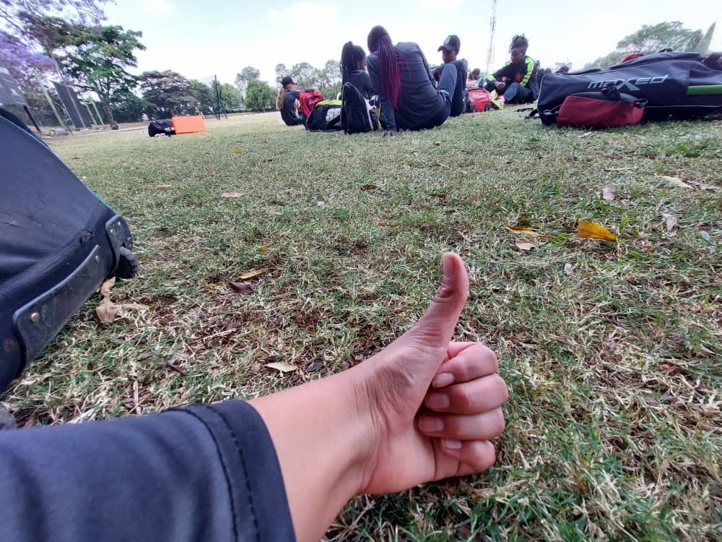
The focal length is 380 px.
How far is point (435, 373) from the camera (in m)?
0.898
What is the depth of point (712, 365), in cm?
92.0
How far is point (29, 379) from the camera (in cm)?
98.6
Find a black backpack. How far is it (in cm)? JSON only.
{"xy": [357, 111], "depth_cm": 315.8}
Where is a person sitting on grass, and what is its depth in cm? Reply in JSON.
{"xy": [409, 85], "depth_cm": 289.1}
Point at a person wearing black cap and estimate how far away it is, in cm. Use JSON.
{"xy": [460, 71], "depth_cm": 371.2}
